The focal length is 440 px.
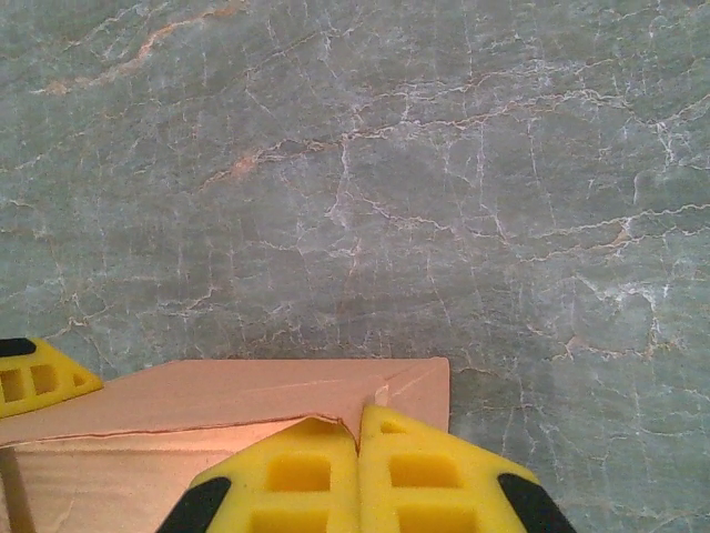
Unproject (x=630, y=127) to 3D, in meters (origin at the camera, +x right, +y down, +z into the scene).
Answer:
(0.120, -0.060, 0.191)

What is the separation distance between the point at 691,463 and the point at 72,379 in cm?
24.8

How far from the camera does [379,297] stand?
21.7 centimetres

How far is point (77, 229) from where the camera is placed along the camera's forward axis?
28.1cm

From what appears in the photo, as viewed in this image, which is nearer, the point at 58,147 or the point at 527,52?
the point at 527,52

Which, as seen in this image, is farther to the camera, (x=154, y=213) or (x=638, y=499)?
(x=154, y=213)

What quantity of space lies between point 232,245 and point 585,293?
18.1 centimetres

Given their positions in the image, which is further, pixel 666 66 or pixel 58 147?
pixel 58 147

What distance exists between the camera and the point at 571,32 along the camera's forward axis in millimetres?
202

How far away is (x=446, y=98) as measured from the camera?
217 millimetres

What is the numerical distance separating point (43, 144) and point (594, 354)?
360 mm

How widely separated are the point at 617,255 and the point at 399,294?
0.098 m

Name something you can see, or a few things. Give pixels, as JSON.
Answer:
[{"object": "box", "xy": [222, 405]}]

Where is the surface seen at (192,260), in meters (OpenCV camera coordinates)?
(-0.097, -0.001, 0.252)

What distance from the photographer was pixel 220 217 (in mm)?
249

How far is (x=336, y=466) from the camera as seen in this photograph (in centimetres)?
6.7

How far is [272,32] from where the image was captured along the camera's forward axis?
9.86 inches

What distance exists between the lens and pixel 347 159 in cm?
22.9
